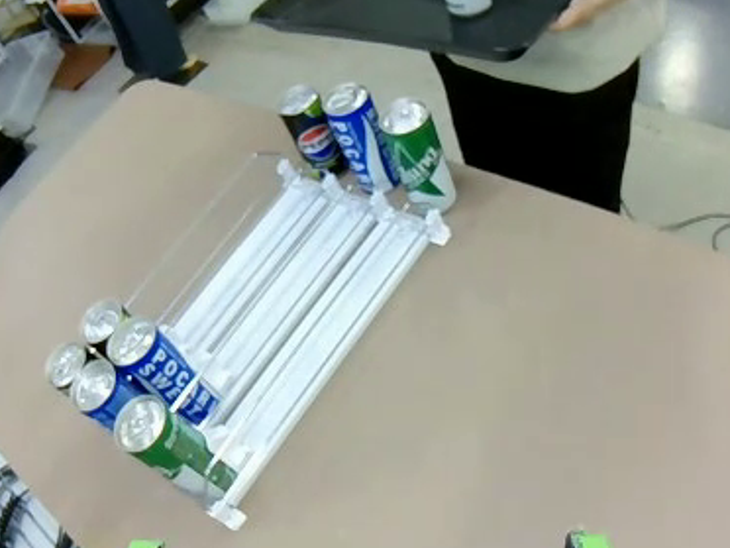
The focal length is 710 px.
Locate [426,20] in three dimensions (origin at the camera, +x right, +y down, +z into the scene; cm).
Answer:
(6.3, -26.5, 71.3)

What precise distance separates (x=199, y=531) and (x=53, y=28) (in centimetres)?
346.5

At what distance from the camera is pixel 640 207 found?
177.6 cm

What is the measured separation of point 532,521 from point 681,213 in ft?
4.609

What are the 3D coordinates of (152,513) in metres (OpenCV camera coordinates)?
(-0.220, 0.242, 0.680)

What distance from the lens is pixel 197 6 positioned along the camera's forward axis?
3.113m

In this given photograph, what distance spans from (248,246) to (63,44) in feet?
10.514

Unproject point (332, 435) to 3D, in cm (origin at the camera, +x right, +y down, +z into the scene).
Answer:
(-3.1, 15.2, 66.4)

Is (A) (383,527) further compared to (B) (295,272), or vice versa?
(B) (295,272)

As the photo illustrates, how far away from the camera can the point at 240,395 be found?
0.719 meters

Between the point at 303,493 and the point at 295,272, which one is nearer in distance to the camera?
the point at 303,493

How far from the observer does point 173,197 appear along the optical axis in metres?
0.957

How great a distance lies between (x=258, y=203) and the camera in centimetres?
88.8

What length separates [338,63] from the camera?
8.298 ft

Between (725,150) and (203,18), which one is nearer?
(725,150)

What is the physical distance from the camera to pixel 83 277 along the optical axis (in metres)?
0.930

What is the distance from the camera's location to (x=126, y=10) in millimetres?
2493

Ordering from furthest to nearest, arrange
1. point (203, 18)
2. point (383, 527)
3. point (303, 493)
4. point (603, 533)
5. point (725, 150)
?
point (203, 18) > point (725, 150) > point (303, 493) > point (383, 527) > point (603, 533)

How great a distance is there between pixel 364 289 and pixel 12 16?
12.635 ft

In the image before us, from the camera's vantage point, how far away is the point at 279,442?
0.673 m

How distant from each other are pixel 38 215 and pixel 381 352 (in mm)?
676

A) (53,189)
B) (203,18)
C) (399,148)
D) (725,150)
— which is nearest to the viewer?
(399,148)

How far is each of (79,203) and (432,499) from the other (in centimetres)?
73.6
